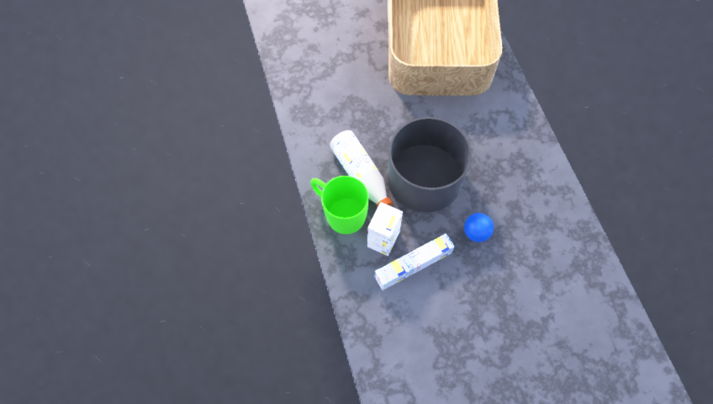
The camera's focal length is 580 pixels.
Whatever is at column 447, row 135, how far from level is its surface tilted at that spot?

90 deg

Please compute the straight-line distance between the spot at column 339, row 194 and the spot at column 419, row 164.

18 centimeters

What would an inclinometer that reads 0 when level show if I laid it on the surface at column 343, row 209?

0 deg

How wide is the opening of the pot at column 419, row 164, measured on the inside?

15 centimeters

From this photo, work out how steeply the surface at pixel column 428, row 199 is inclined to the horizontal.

90 deg

